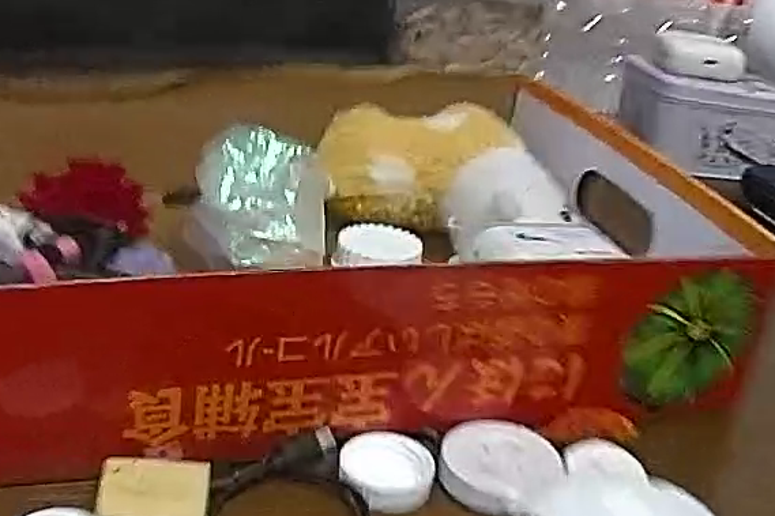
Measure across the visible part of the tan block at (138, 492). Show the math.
Physical size: about 3.3 cm
Opposite edges: (97, 487), (208, 503)
Size in the image = sqrt((208 - 97)^2 + (503 - 487)^2) = 112 px
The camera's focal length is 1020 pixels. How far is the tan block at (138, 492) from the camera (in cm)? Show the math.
Distance = focal length * physical size / size in the image = 1020 * 3.3 / 112 = 30.1 cm
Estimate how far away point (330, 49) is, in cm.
56.3
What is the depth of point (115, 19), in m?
0.529
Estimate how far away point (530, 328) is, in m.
0.327
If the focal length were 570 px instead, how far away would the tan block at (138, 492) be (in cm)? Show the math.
Distance = focal length * physical size / size in the image = 570 * 3.3 / 112 = 16.8 cm
